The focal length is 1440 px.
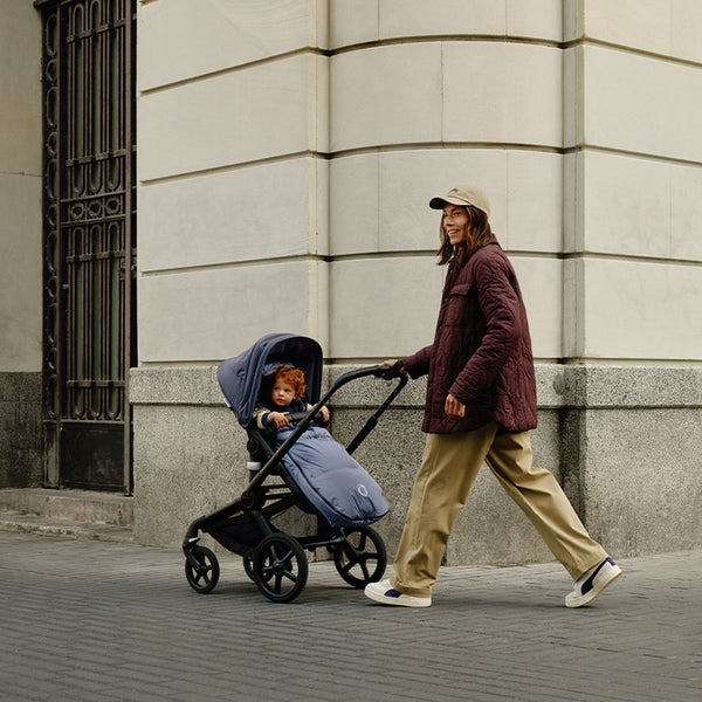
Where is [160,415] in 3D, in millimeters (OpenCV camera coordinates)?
(-1341, 458, 10125)

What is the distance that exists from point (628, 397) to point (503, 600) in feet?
7.43

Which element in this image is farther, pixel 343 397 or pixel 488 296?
pixel 343 397

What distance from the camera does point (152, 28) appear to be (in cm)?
1039

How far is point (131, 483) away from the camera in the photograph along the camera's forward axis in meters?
11.4

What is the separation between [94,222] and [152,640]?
6.30 meters

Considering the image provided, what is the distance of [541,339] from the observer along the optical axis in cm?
904

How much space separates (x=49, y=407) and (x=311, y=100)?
4.63 meters

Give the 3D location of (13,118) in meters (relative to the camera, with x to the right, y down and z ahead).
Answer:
(-2.95, -2.03, 12.55)

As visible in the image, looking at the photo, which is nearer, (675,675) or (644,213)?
(675,675)

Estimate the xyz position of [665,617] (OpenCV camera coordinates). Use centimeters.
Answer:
(149, 126, 682)

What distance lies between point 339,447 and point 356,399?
1.48m

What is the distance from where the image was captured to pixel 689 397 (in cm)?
955

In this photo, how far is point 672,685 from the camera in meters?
5.27

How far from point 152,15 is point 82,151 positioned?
83.3 inches

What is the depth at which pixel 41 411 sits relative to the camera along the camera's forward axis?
1261cm

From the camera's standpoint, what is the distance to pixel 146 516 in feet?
33.4

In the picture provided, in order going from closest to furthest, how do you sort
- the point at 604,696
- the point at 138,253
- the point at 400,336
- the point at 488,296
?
the point at 604,696, the point at 488,296, the point at 400,336, the point at 138,253

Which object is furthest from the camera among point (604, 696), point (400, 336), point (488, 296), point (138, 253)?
point (138, 253)

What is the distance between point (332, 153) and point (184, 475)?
2.44 m

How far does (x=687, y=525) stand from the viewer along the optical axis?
9.56 metres

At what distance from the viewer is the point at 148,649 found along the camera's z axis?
600 cm
